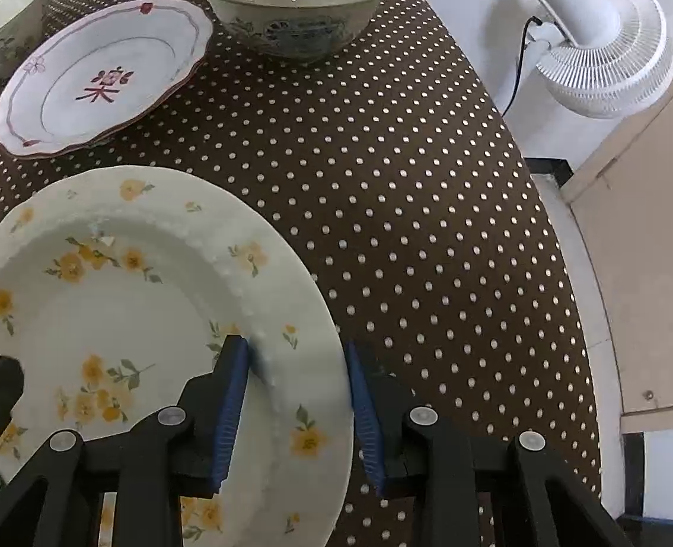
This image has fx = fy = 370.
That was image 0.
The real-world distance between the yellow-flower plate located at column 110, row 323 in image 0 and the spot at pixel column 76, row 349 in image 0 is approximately 2 centimeters.
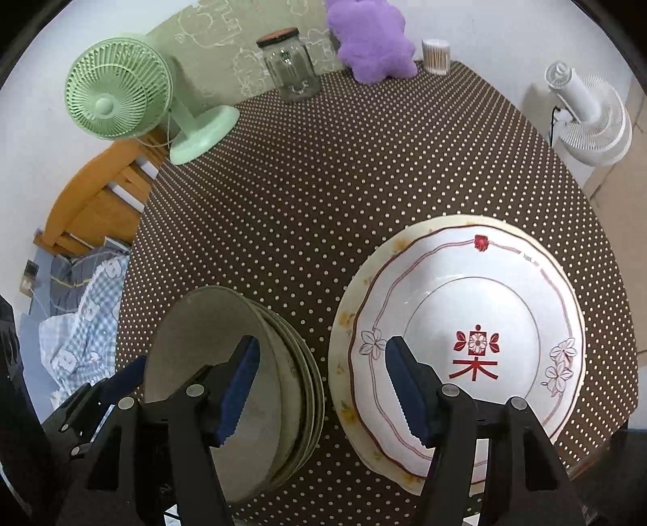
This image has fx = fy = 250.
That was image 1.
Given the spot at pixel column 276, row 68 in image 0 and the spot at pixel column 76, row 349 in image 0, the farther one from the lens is the spot at pixel column 276, row 68 in image 0.
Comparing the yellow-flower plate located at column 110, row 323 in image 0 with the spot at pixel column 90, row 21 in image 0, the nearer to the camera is the yellow-flower plate located at column 110, row 323 in image 0.
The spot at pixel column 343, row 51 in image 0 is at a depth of 24 centimeters.
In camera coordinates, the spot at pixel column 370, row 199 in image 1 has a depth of 24 centimeters.
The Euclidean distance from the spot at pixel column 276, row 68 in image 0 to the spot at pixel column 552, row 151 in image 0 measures 109 centimeters.
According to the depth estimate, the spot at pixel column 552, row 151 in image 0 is 99 centimeters from the camera.
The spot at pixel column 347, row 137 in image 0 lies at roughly 22 centimeters from the camera.
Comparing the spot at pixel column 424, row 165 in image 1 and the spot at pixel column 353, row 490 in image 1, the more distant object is the spot at pixel column 424, row 165 in image 1.
